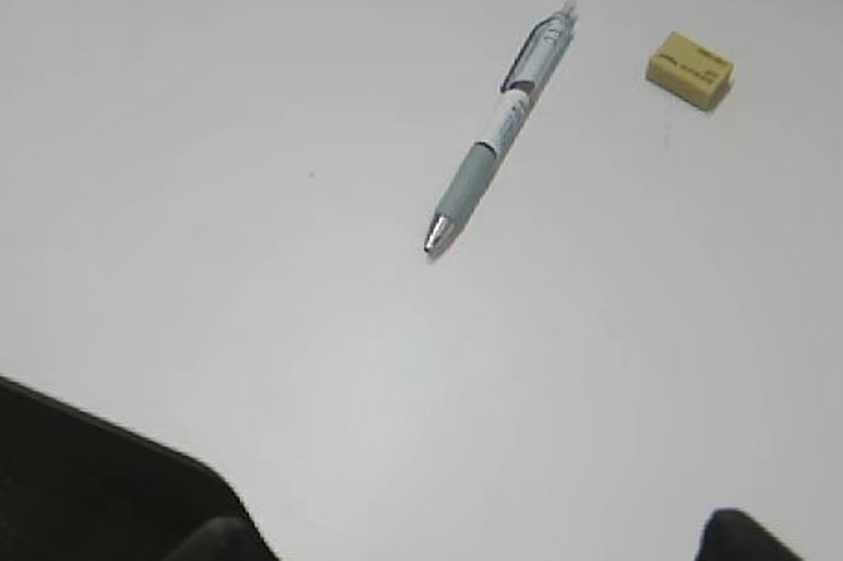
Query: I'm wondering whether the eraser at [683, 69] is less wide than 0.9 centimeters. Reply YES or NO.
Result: NO
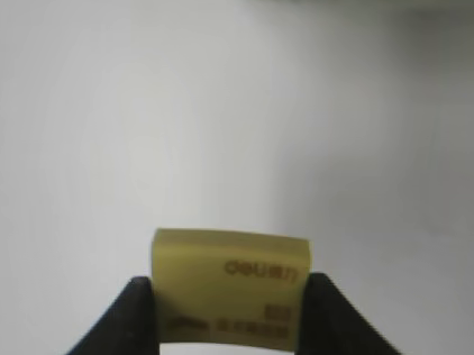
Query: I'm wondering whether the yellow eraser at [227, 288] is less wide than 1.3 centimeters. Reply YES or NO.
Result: NO
